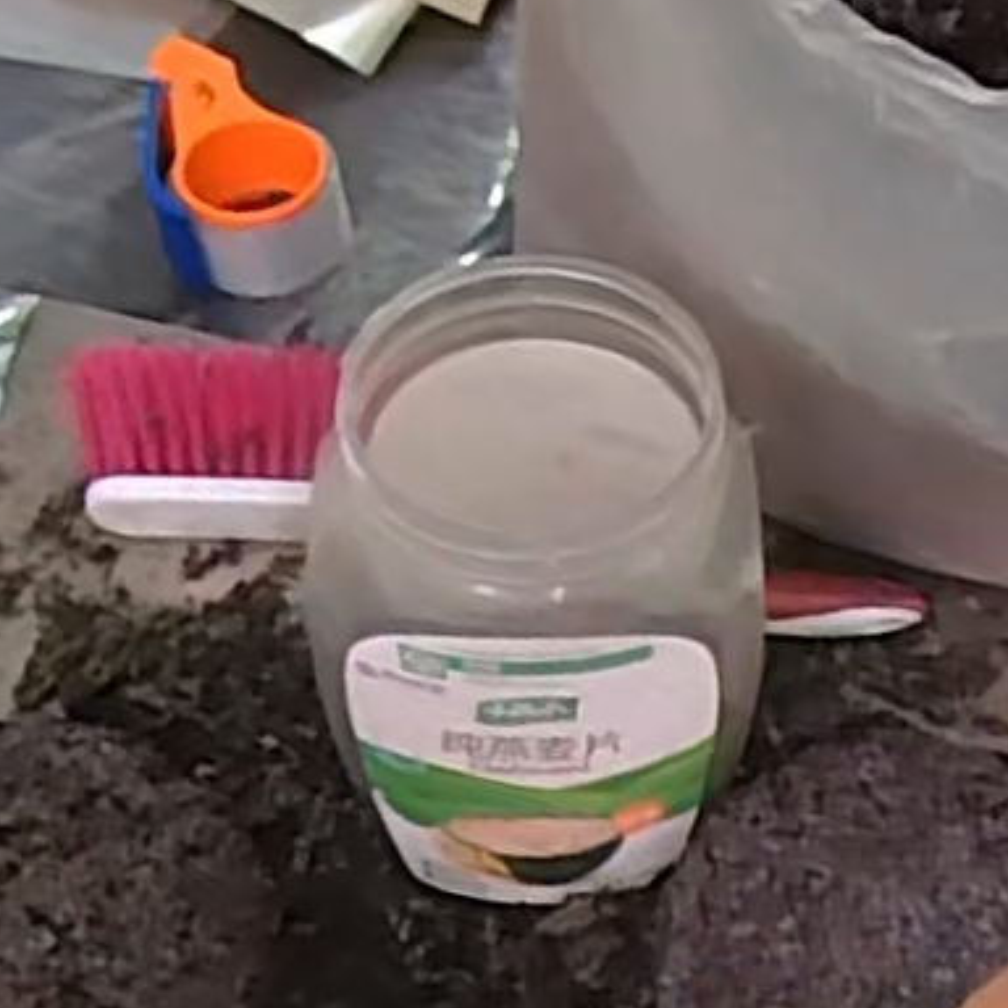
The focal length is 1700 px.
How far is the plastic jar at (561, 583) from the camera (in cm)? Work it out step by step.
Edges: (533, 259), (533, 907)
True size ≈ 21.5 cm
Apparent size = 907 − 259 = 648 px
Depth = focal length × true size ÷ apparent size = 1700 × 21.5 ÷ 648 = 56.4 cm
